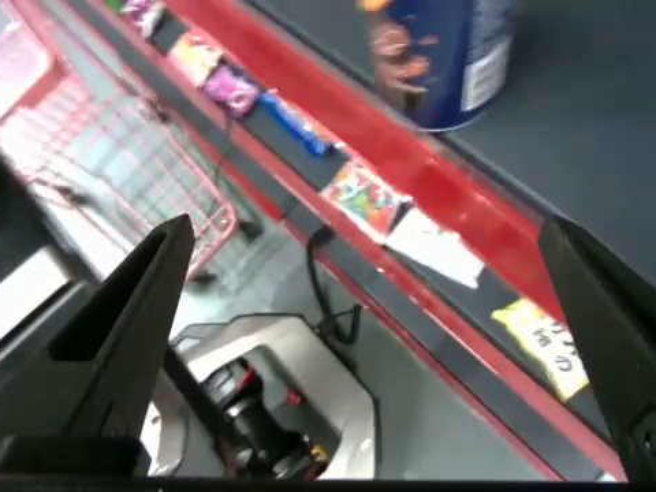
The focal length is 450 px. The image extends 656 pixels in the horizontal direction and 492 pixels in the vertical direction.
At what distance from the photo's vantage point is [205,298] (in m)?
1.288

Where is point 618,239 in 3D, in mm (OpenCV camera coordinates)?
(125, -3, 192)

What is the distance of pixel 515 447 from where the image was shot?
911 mm

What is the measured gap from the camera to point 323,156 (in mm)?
709

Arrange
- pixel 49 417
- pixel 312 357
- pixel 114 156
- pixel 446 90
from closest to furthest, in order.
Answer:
pixel 49 417 < pixel 446 90 < pixel 312 357 < pixel 114 156

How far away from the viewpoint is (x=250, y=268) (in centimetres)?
125.7

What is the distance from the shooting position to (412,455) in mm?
1034

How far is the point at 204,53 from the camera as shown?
31.94 inches

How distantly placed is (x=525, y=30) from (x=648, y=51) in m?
0.058

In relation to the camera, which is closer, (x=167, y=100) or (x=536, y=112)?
(x=536, y=112)

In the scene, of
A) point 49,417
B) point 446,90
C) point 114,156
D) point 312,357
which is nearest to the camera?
point 49,417

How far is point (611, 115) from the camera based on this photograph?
0.211 metres

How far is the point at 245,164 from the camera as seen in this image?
1216 millimetres

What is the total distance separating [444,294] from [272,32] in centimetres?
44.0

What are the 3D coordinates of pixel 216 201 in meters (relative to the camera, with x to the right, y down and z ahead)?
(-0.322, -0.127, 1.308)

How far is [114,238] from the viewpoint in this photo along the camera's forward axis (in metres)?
1.367

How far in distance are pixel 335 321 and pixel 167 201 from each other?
651 mm

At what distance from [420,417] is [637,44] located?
96.8cm

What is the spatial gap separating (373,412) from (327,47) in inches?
34.38

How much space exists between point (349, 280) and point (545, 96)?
86.8 cm

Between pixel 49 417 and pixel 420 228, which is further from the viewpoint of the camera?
pixel 420 228

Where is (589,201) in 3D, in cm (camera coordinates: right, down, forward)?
(11.8, -2.0, 20.0)

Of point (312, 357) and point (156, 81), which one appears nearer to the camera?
point (312, 357)
